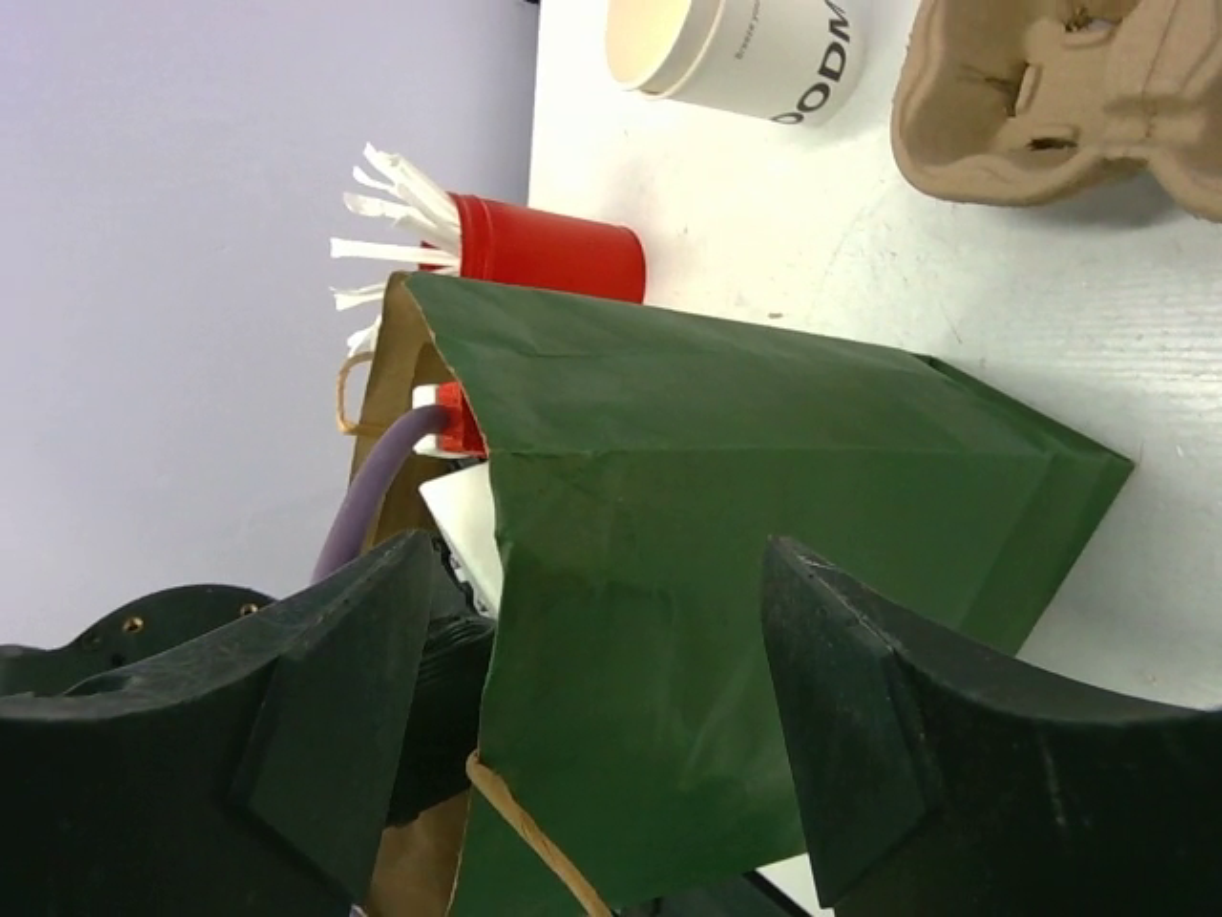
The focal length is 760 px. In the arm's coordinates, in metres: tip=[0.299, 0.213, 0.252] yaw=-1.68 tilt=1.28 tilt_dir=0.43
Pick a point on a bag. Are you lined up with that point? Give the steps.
Bag: at (659, 440)
Spot straight below the gripper: (1187, 542)
Gap right in the picture ≈ -0.024 m
Gap up in the picture ≈ 0.027 m
Picture right, in the arm's axes = (cos(yaw), sin(yaw)) = (cos(-1.68), sin(-1.68)) = (-0.109, -0.994)
Picture up, in the arm's axes = (-sin(yaw), cos(yaw)) = (0.994, -0.109)
Move = gap right * picture right + gap up * picture up = -0.024 * (-0.109, -0.994) + 0.027 * (0.994, -0.109) = (0.029, 0.021) m
Target = tip + move = (0.299, 0.213) + (0.029, 0.021) = (0.328, 0.234) m
Length of the move = sqrt(0.029^2 + 0.021^2) = 0.036 m
Lined up (within 0.02 m)? 0.036 >= 0.02, so no
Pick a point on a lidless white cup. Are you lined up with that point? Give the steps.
Lidless white cup: at (778, 62)
Spot straight below the gripper: (1187, 542)
Gap right in the picture ≈ -0.138 m
Gap up in the picture ≈ 0.244 m
Picture right, in the arm's axes = (cos(yaw), sin(yaw)) = (cos(-1.68), sin(-1.68)) = (-0.109, -0.994)
Picture up, in the arm's axes = (-sin(yaw), cos(yaw)) = (0.994, -0.109)
Move = gap right * picture right + gap up * picture up = -0.138 * (-0.109, -0.994) + 0.244 * (0.994, -0.109) = (0.258, 0.111) m
Target = tip + move = (0.299, 0.213) + (0.258, 0.111) = (0.557, 0.324) m
Length of the move = sqrt(0.258^2 + 0.111^2) = 0.281 m
Lined up (within 0.02 m)? 0.281 >= 0.02, so no
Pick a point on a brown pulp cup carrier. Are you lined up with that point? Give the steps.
Brown pulp cup carrier: at (1028, 100)
Spot straight below the gripper: (1187, 542)
Gap right in the picture ≈ -0.037 m
Gap up in the picture ≈ 0.186 m
Picture right, in the arm's axes = (cos(yaw), sin(yaw)) = (cos(-1.68), sin(-1.68)) = (-0.109, -0.994)
Picture up, in the arm's axes = (-sin(yaw), cos(yaw)) = (0.994, -0.109)
Move = gap right * picture right + gap up * picture up = -0.037 * (-0.109, -0.994) + 0.186 * (0.994, -0.109) = (0.189, 0.017) m
Target = tip + move = (0.299, 0.213) + (0.189, 0.017) = (0.488, 0.230) m
Length of the move = sqrt(0.189^2 + 0.017^2) = 0.190 m
Lined up (within 0.02 m)? 0.190 >= 0.02, so no
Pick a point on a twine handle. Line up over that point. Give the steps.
Twine handle: at (485, 778)
Spot straight below the gripper: (1187, 542)
Gap right in the picture ≈ -0.056 m
Gap up in the picture ≈ -0.059 m
Picture right, in the arm's axes = (cos(yaw), sin(yaw)) = (cos(-1.68), sin(-1.68)) = (-0.109, -0.994)
Picture up, in the arm's axes = (-sin(yaw), cos(yaw)) = (0.994, -0.109)
Move = gap right * picture right + gap up * picture up = -0.056 * (-0.109, -0.994) + (-0.059) * (0.994, -0.109) = (-0.053, 0.062) m
Target = tip + move = (0.299, 0.213) + (-0.053, 0.062) = (0.246, 0.275) m
Length of the move = sqrt((-0.053)^2 + 0.062^2) = 0.082 m
Already lined up (within 0.02 m)? 0.082 >= 0.02, so no
